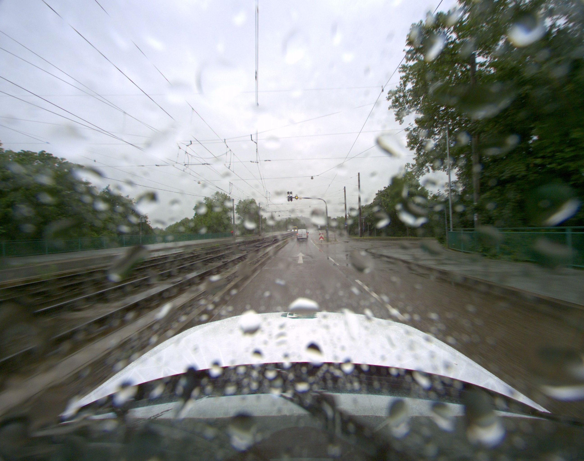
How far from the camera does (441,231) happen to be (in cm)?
1709

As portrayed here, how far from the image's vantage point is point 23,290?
631 centimetres

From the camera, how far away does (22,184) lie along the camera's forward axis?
1583 centimetres

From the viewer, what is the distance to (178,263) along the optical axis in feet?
36.9

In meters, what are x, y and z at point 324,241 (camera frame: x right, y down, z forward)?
(3.19, 1.36, 24.75)

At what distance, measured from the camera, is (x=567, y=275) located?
592 cm

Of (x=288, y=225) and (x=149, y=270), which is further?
(x=288, y=225)

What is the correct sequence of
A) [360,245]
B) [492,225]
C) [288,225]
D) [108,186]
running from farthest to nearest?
[108,186]
[288,225]
[360,245]
[492,225]

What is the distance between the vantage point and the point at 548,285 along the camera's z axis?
510cm

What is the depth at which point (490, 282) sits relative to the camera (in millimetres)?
5541

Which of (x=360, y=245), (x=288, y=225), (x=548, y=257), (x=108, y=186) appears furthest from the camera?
(x=108, y=186)

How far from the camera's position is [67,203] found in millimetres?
19373

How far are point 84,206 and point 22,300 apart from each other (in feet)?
66.8

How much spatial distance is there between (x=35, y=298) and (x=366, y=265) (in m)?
10.0

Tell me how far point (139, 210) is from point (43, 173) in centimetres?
4357

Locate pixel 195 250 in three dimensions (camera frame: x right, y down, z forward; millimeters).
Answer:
(-8463, 1759, 18403)

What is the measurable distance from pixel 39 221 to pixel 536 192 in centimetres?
3127

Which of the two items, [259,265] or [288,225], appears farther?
[288,225]

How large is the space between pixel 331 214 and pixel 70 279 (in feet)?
68.9

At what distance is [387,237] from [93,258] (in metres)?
37.9

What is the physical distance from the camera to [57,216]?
1869cm

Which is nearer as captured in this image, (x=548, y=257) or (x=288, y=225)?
(x=548, y=257)

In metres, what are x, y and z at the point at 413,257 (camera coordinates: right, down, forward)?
(5.78, 1.36, 10.77)
